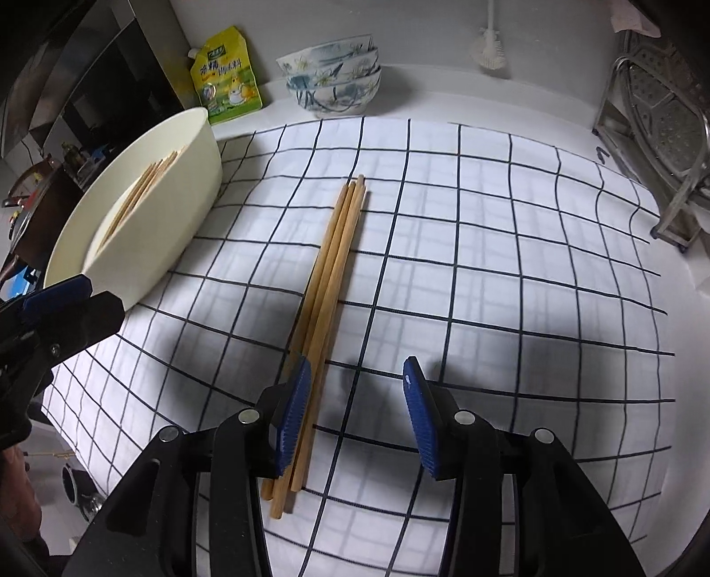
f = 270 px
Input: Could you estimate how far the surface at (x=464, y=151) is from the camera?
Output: 200 millimetres
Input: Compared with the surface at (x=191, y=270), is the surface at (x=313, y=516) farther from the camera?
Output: No
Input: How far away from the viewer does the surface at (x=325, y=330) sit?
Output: 161 millimetres
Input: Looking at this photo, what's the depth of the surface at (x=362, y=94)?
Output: 239 millimetres
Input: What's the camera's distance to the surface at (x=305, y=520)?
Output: 116 millimetres
